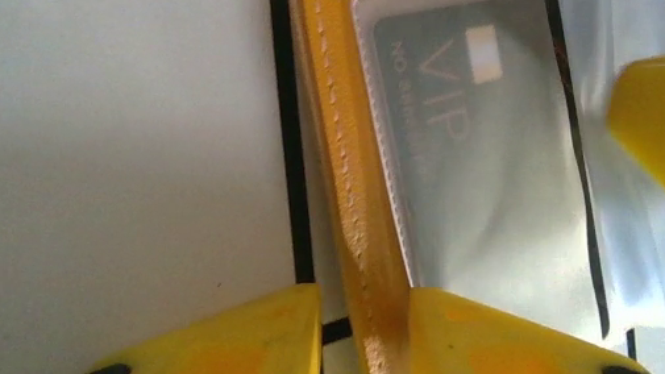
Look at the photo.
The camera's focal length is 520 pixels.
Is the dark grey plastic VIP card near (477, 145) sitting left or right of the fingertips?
right

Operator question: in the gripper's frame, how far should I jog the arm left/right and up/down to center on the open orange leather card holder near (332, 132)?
0.5 cm to the left, then 3.1 cm up

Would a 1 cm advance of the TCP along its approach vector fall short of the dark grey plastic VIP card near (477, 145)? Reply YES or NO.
YES

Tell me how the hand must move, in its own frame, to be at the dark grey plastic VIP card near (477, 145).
2.3 cm to the right, then 2.1 cm up, then 2.4 cm forward

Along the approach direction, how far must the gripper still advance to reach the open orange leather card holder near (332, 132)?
roughly 1.0 cm

